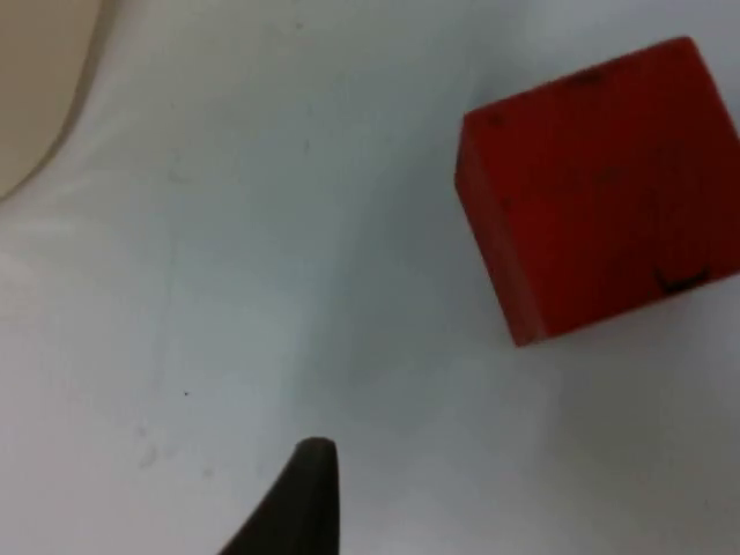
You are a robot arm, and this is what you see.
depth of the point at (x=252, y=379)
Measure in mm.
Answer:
Depth: 191 millimeters.
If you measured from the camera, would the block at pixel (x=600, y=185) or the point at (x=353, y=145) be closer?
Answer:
The block at pixel (x=600, y=185) is nearer the lens.
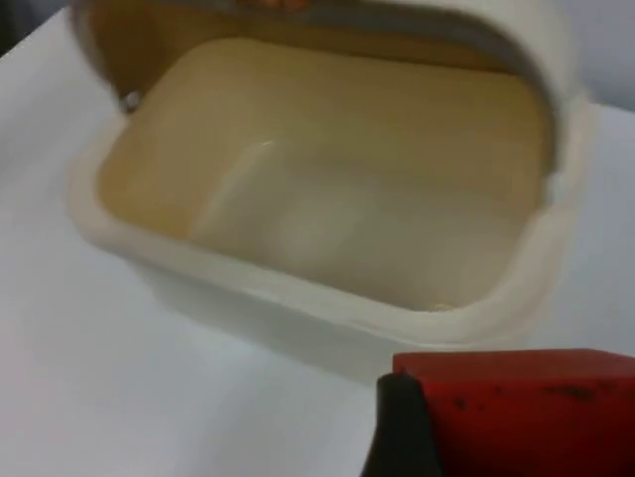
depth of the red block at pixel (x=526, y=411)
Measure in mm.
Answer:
Depth: 97 millimeters.
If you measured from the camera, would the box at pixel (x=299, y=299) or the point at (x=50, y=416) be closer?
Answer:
The box at pixel (x=299, y=299) is nearer the lens.
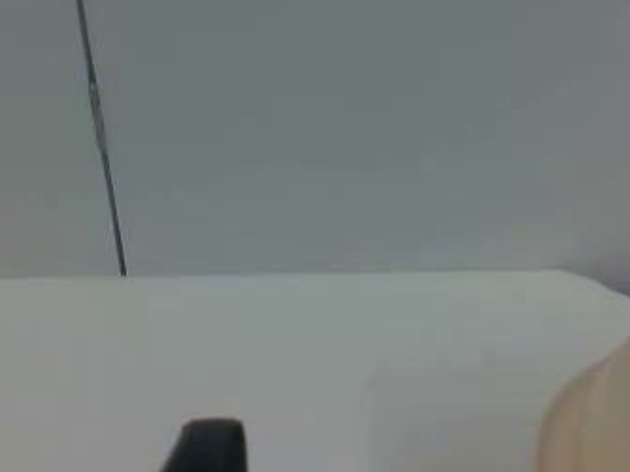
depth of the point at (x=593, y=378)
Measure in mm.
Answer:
Depth: 454 millimeters.
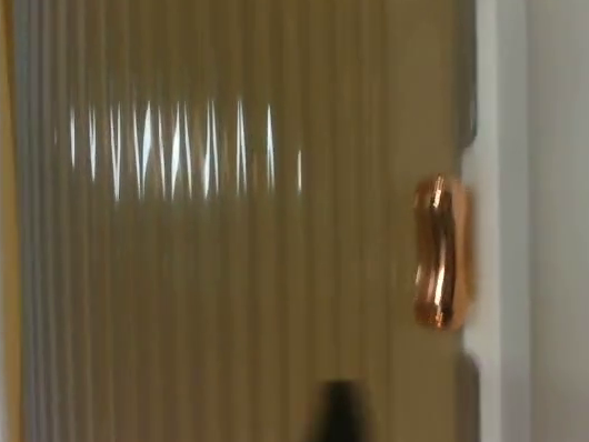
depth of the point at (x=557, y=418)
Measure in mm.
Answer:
Depth: 254 millimeters.
